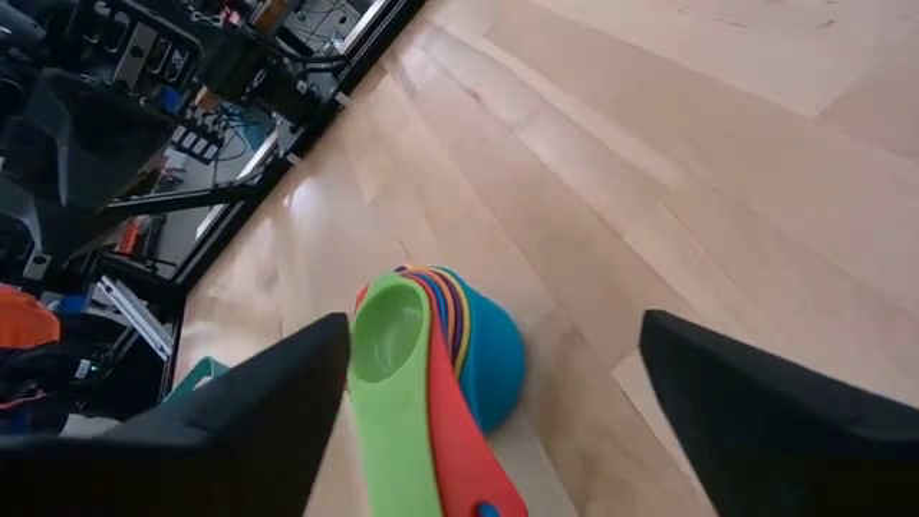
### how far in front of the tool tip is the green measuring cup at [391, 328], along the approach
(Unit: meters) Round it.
Approximately 0.11 meters.

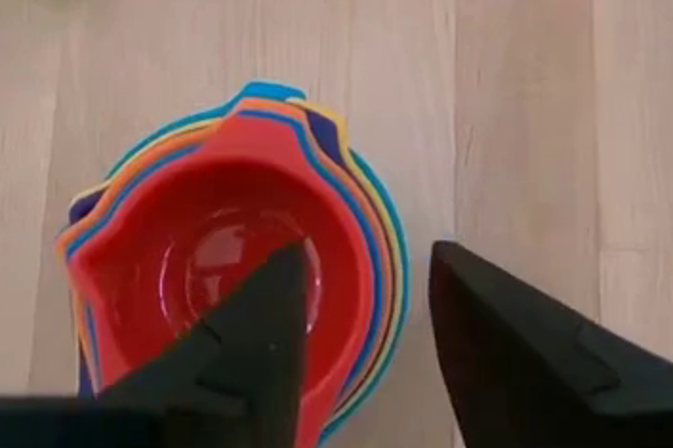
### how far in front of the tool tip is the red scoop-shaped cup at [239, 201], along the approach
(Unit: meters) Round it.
Approximately 0.04 meters.

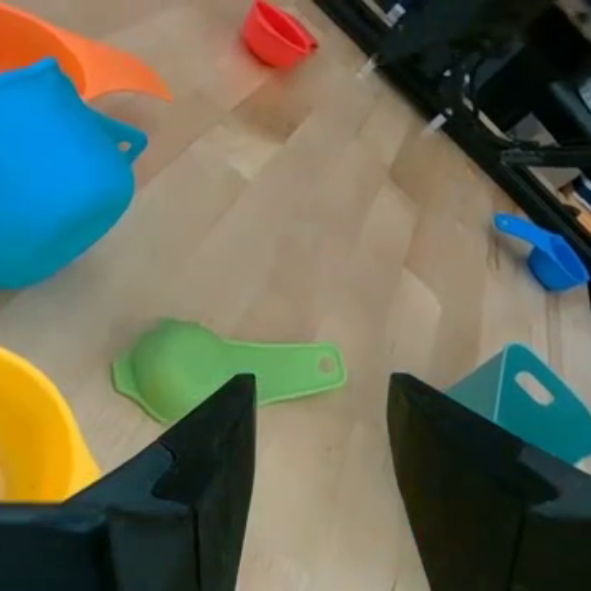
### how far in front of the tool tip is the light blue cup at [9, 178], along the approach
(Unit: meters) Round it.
Approximately 0.10 meters.

